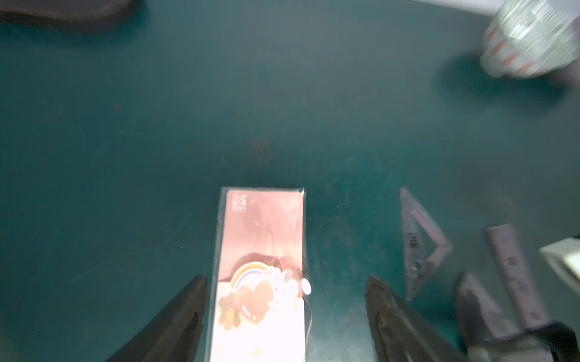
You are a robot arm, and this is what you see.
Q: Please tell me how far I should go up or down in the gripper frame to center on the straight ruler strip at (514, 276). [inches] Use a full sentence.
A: The gripper should go 4.2 inches down.
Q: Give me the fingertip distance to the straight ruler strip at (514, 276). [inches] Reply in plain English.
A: Distance from the fingertips to the straight ruler strip at (514, 276): 11.5 inches.
